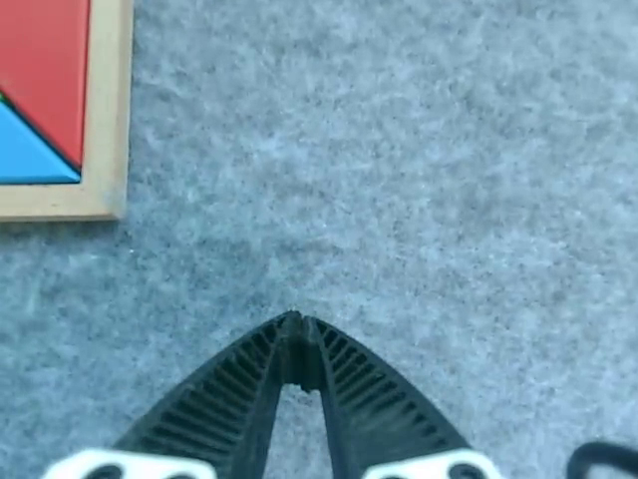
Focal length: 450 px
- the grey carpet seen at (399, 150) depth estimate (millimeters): 138
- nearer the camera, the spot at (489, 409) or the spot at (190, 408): spot at (190, 408)
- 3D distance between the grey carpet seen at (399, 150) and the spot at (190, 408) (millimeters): 92
